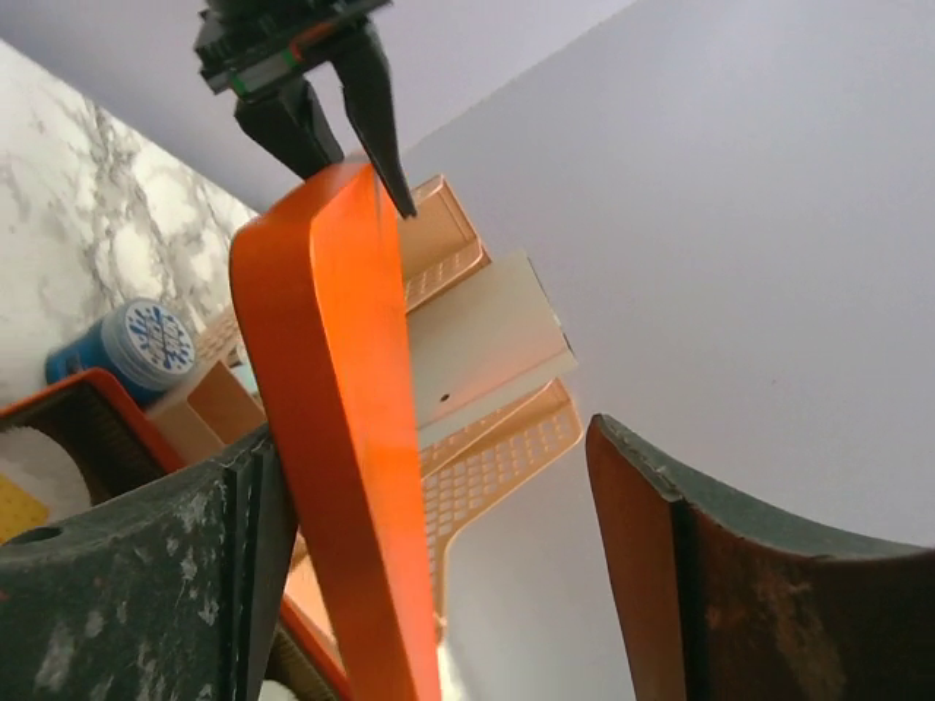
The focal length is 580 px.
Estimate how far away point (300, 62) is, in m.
0.224
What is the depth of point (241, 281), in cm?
10.7
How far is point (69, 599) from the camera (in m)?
0.062
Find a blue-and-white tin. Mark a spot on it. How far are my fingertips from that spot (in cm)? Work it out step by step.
Where the fingertips would meet: at (449, 429), depth ≈ 14.9 cm
Blue-and-white tin: at (140, 342), depth ≈ 37.6 cm
Forward = object depth - fingertip depth = 37.6 - 14.9 = 22.7 cm
Right of the fingertips ≈ -21.3 cm
Down from the fingertips ≈ -2.7 cm
Straight-line distance = sqrt(forward^2 + right^2 + down^2) = sqrt(22.7^2 + (-21.3)^2 + (-2.7)^2) = 31.2 cm
